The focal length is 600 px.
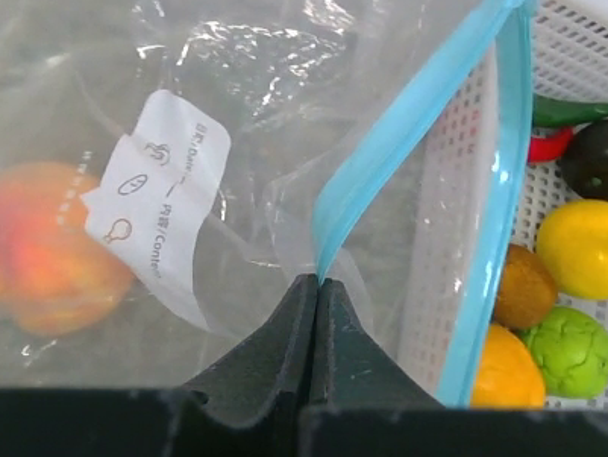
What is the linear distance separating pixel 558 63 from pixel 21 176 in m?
0.361

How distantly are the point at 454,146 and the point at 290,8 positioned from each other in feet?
0.444

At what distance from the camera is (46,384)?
1.019 feet

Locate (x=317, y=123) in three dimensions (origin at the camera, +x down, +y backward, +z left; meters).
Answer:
(-0.067, -0.381, -0.009)

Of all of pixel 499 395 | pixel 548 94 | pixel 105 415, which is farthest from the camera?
pixel 548 94

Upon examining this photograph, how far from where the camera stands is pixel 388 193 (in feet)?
1.345

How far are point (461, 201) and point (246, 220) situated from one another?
0.125 meters

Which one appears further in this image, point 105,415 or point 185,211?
point 185,211

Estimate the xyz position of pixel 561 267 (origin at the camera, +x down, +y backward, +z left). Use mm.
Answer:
(30, -433, -194)

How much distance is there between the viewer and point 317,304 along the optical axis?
0.123m

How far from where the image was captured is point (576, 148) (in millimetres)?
451

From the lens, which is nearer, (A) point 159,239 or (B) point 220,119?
(A) point 159,239

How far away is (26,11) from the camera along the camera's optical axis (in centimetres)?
30.7

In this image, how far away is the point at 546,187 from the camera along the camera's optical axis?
1.562 ft

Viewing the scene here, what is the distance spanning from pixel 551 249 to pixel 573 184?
0.066m

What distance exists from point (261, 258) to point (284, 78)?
11.4 centimetres

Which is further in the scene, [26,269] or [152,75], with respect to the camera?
[152,75]

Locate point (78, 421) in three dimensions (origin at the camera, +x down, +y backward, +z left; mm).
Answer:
(11, -34, 13)

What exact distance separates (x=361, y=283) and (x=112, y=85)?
0.195 metres

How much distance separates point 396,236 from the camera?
1.351 ft

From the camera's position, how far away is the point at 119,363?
327 millimetres

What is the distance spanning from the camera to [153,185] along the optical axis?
319 millimetres

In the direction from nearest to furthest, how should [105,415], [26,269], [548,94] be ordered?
[105,415] → [26,269] → [548,94]
